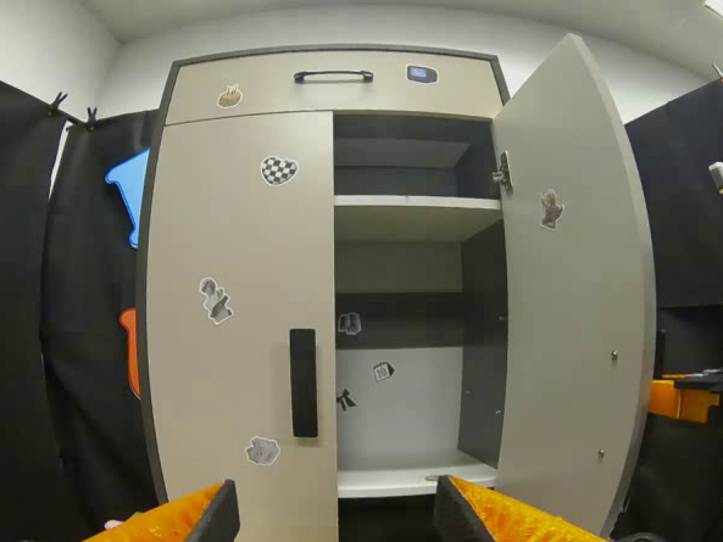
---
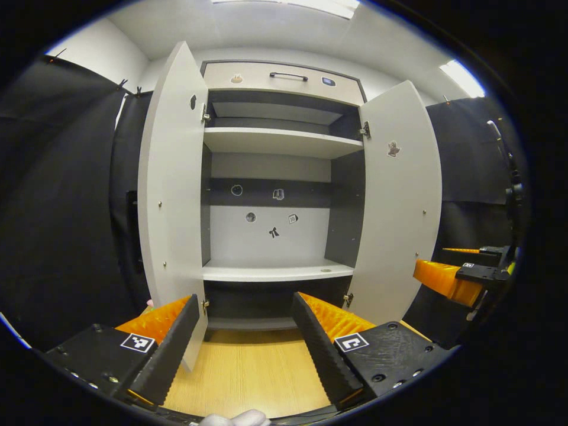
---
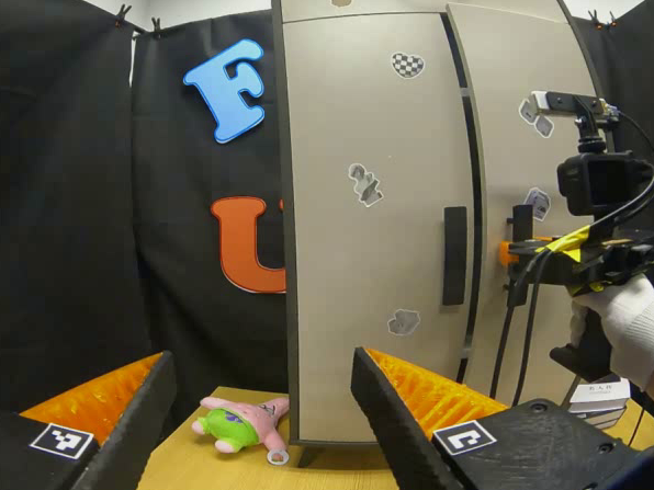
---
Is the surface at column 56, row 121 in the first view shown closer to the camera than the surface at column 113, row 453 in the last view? Nope.
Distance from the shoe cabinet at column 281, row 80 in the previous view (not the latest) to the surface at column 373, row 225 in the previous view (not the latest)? 461 mm.
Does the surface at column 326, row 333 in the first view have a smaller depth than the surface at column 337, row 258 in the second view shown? Yep.
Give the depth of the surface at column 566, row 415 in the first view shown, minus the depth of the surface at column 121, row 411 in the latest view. 218 mm.
